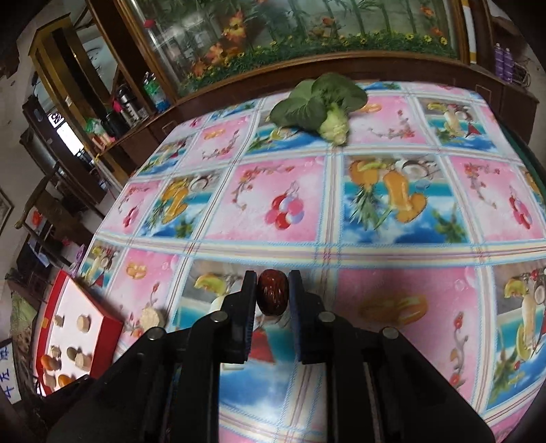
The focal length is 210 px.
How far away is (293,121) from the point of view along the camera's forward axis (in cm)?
27.7

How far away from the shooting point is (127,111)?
1245 millimetres

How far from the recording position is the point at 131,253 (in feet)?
0.860

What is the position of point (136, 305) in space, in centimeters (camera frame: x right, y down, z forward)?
(-16.2, 9.7, 20.2)

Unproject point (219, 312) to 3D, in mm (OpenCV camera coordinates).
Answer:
(-21, 36, 80)

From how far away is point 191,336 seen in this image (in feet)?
0.213

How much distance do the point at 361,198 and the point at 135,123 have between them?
1.818 metres

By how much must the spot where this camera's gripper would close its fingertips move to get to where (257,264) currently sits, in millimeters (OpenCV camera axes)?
(-12, -1, 56)

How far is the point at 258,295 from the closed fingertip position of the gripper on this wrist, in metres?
0.017

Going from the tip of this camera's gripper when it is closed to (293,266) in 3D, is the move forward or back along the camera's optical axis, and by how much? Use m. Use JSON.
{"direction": "forward", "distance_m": 0.043}

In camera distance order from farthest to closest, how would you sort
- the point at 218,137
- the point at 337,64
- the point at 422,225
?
1. the point at 337,64
2. the point at 218,137
3. the point at 422,225

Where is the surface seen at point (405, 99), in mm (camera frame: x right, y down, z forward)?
(227, -212, 253)

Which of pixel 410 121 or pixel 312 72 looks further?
pixel 312 72

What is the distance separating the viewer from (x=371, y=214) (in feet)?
0.582

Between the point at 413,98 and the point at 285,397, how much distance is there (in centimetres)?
43.3

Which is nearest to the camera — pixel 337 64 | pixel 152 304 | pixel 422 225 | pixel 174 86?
pixel 422 225

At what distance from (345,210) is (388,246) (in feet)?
0.179

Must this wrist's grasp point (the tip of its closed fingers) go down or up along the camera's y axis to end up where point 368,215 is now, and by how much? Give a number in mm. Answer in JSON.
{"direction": "up", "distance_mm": 45}

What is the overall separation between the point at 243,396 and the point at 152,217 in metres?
0.280

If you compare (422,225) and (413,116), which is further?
(413,116)

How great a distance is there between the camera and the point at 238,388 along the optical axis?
0.122 metres

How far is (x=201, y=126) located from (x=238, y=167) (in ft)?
0.769

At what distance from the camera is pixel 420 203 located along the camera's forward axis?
16.4 cm

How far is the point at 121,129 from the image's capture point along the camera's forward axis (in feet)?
4.027

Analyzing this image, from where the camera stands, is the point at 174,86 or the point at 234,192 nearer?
the point at 234,192

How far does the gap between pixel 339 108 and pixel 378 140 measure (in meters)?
0.068

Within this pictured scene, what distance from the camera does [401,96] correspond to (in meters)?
0.257
